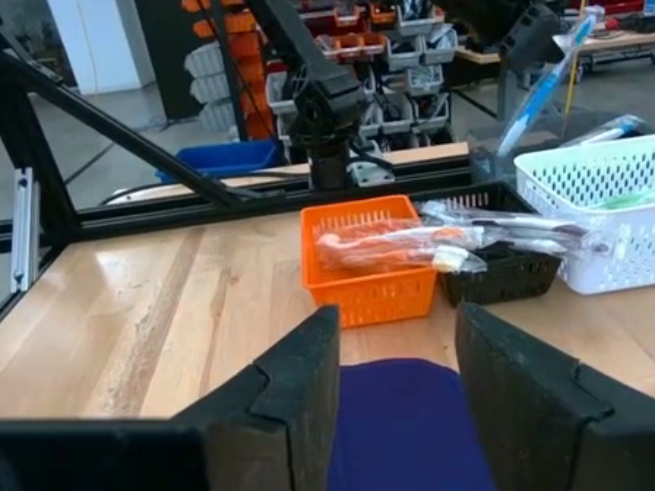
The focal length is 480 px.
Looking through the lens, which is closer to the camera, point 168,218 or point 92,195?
point 168,218

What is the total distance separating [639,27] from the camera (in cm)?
208.3

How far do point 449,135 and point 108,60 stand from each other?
13.657 feet

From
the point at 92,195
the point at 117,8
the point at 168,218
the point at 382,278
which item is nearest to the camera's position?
the point at 382,278

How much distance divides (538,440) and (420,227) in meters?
0.323

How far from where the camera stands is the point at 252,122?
2685 mm

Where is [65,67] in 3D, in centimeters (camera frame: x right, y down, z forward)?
(-270.4, -183.7, 496.1)

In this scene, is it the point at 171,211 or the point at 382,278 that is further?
the point at 171,211

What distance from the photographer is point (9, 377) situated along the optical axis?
411mm

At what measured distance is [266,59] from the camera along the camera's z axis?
2.460 meters

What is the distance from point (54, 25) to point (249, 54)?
3494 mm

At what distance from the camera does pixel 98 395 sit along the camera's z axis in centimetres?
37.7

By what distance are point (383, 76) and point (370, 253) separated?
6.308ft

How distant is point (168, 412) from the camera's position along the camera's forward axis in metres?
0.349

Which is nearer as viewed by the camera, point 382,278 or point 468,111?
point 382,278

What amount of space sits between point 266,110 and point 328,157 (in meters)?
2.126

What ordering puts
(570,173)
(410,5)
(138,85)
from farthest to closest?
(138,85), (410,5), (570,173)

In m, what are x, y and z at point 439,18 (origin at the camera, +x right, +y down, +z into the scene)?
(0.492, -0.996, 2.031)

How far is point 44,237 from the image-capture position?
62.3 cm

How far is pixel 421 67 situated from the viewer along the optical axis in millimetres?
2101

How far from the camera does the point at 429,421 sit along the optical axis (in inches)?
12.11

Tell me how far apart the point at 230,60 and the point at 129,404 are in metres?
2.365

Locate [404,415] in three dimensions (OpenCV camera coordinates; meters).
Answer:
(0.052, 0.114, 0.314)
